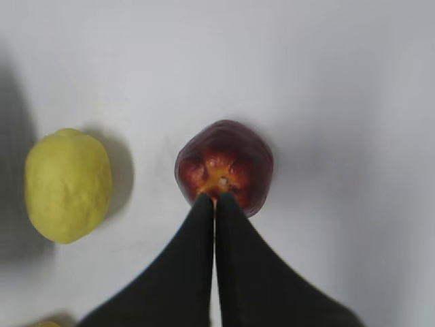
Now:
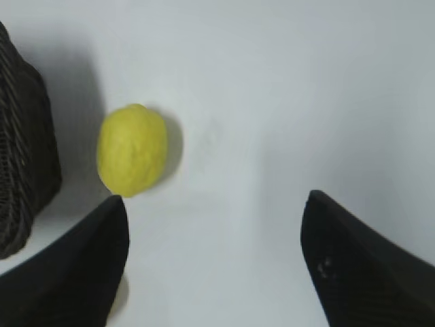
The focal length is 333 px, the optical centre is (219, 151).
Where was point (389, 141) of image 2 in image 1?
[280, 106]
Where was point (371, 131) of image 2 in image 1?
[260, 97]
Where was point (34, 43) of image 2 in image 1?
out of view
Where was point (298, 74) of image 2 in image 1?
[173, 39]
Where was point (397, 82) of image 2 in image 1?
[282, 39]
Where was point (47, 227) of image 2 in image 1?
out of view
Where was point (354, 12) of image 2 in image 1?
out of view
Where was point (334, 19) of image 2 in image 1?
out of view
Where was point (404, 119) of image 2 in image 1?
[293, 80]
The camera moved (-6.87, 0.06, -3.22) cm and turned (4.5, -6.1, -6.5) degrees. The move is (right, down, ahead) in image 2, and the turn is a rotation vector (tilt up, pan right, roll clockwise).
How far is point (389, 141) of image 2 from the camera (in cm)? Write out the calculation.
Match in image 1: (280, 106)
Lens distortion: small
With the camera's turn undone = (280, 106) rotated by (-4.5, 6.1, 6.5) degrees = (320, 141)
Shift in x = 320 − 389 = -69 px
Pixels from centre = 320 − 219 = 101 px
Depth = (focal length × move right − pixels from centre × move ahead) / shift = (333 × (-6.87) − 101 × (-3.22)) / (-69) = (-2287.71 − (-325.22)) / (-69) = -1962.49 / (-69) = 28.4 cm
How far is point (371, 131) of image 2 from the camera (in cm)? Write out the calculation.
Match in image 1: (260, 97)
Lens distortion: small
With the camera's turn undone = (260, 97) rotated by (-4.5, 6.1, 6.5) degrees = (300, 130)
Shift in x = 300 − 371 = -71 px
Pixels from centre = 300 − 219 = 81 px
Depth = (focal length × move right − pixels from centre × move ahead) / shift = (333 × (-6.87) − 81 × (-3.22)) / (-71) = (-2287.71 − (-260.82)) / (-71) = -2026.89 / (-71) = 28.5 cm
